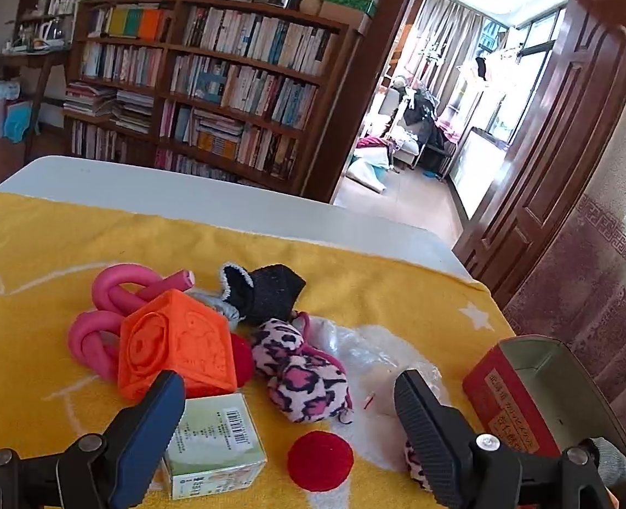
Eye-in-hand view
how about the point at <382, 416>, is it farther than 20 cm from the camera yes
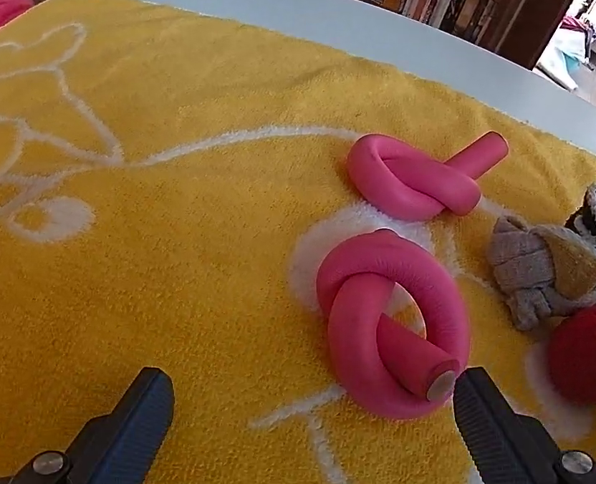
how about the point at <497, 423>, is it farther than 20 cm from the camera no
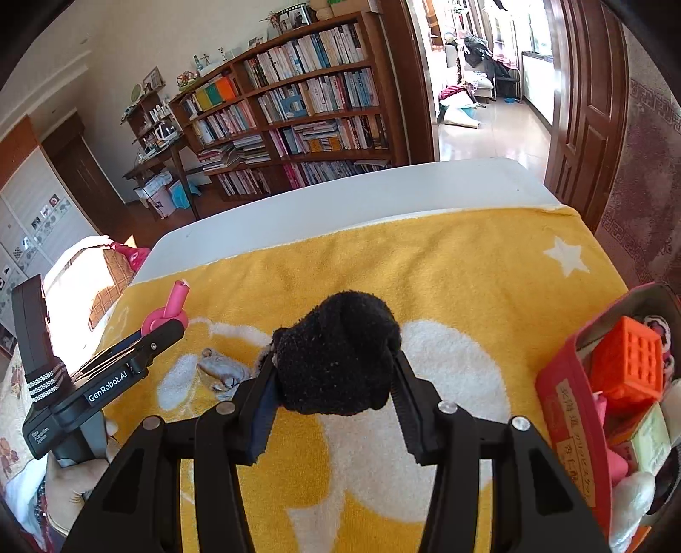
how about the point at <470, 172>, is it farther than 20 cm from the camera yes
